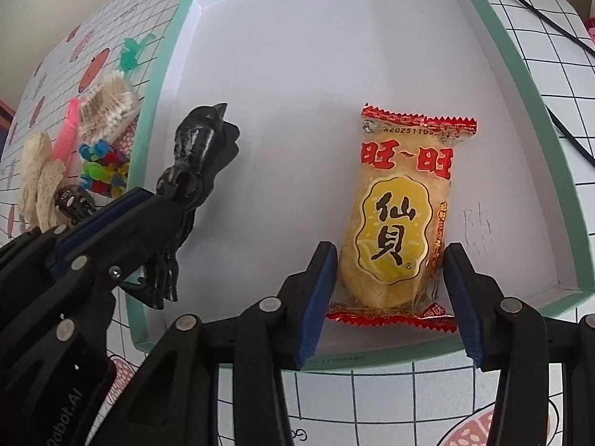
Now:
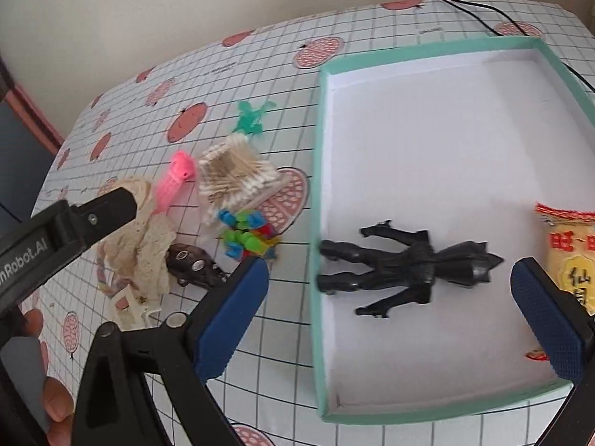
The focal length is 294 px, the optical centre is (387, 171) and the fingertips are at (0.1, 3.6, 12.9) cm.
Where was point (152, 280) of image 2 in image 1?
[44, 222]
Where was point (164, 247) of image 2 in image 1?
[52, 190]
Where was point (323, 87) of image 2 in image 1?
[184, 7]
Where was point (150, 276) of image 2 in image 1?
[43, 218]
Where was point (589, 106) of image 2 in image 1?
out of view
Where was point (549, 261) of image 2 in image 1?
[356, 184]
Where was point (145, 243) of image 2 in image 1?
[38, 189]
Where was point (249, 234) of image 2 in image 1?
[95, 163]
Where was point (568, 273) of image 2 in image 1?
[377, 201]
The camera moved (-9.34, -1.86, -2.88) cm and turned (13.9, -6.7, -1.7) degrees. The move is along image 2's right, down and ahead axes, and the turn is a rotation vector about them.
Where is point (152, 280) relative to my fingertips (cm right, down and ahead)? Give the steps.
Same point in image 1: (44, 222)
Lens distortion: too large to triangulate
Estimated depth ≈ 15.4 cm
Right of the camera ≈ -17.3 cm
Down from the camera ≈ 8.0 cm
Offset = (right, down, depth) − fingertips = (-17.3, 8.0, 15.4) − (0.1, 3.6, 12.9) = (-17.4, 4.4, 2.5) cm
Would the fingertips close on that exact spot? no
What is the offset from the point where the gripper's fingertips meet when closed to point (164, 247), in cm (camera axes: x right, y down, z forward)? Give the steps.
Same point in image 1: (52, 190)
Lens distortion: too large to triangulate
Estimated depth ≈ 17.1 cm
Right of the camera ≈ -16.9 cm
Down from the camera ≈ 5.8 cm
Offset = (right, down, depth) − fingertips = (-16.9, 5.8, 17.1) − (0.1, 3.6, 12.9) = (-17.0, 2.2, 4.2) cm
Would the fingertips close on that exact spot? no
